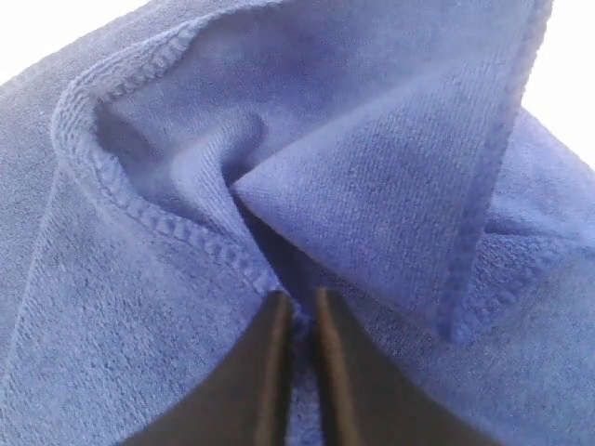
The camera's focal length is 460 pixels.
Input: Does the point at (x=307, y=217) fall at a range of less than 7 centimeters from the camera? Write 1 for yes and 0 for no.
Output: 0
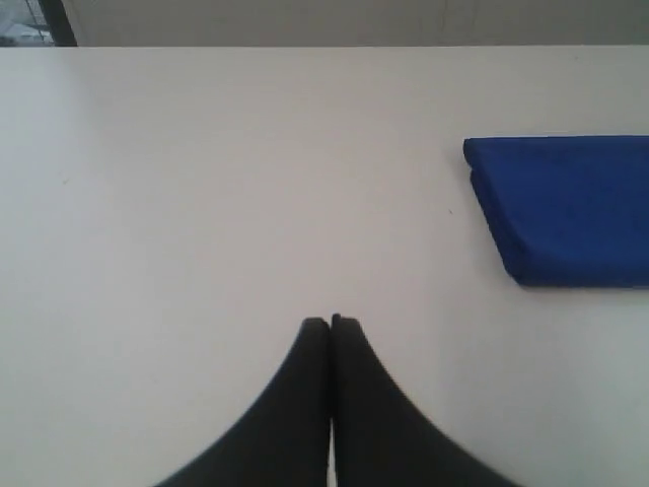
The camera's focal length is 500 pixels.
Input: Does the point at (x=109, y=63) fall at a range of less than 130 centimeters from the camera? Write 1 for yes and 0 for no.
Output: 1
